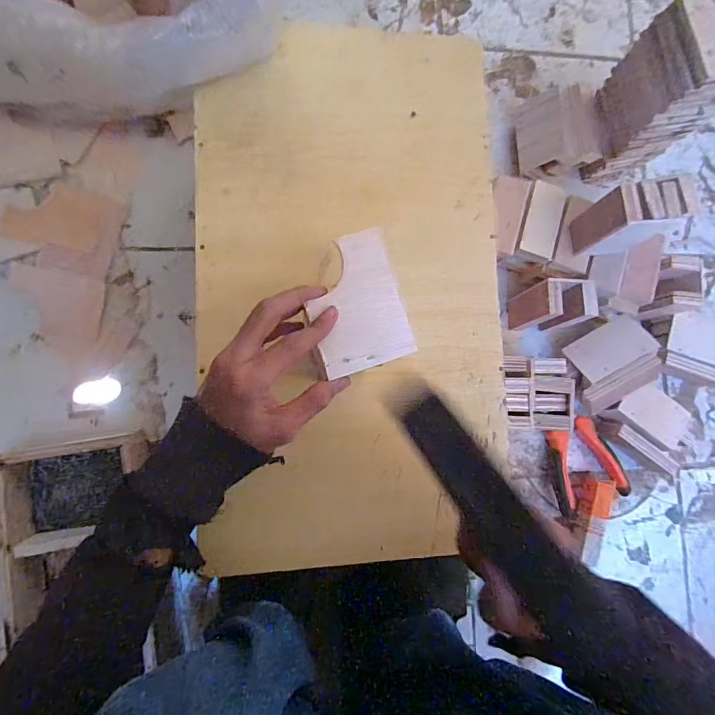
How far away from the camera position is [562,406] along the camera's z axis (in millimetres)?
489

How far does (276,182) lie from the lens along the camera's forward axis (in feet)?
1.40

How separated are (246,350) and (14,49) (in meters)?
0.34

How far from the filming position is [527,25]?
0.63 m

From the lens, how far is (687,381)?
603 millimetres

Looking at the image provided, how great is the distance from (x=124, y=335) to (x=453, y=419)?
390 mm

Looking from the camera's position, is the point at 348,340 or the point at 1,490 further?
the point at 1,490

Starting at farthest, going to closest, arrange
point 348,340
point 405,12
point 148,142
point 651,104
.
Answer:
point 405,12 → point 148,142 → point 651,104 → point 348,340

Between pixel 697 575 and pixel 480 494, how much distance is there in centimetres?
40.9

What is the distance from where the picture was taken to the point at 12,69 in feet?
1.22

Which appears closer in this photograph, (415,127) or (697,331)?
(415,127)

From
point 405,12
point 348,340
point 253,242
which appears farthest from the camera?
point 405,12

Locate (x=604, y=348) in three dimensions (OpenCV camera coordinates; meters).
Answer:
(0.309, -0.011, 0.541)

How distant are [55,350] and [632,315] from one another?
2.289ft

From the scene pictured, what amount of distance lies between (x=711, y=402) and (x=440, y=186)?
501 millimetres

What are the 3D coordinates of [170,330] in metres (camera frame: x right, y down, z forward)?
(-0.230, -0.034, 0.534)

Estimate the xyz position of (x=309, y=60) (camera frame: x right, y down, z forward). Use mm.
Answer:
(-48, -299, 435)

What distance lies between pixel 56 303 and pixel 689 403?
0.83 metres

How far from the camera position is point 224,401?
0.954 ft

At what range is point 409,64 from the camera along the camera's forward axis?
45.2cm

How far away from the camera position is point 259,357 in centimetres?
29.6

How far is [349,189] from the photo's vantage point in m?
0.44

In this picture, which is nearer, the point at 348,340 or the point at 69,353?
the point at 348,340
